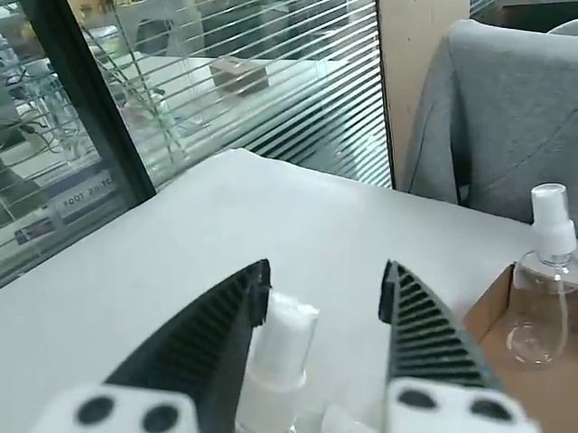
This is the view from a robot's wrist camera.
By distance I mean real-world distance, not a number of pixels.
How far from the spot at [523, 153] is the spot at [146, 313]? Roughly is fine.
46 centimeters

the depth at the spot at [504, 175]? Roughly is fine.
49 centimeters

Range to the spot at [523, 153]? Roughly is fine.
46 centimeters

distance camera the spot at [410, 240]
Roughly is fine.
47 centimeters

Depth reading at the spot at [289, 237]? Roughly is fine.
51 centimeters

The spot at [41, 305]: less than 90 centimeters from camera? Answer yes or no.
yes

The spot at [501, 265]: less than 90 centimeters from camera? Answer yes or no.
yes

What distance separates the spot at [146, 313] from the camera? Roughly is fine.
45 centimeters

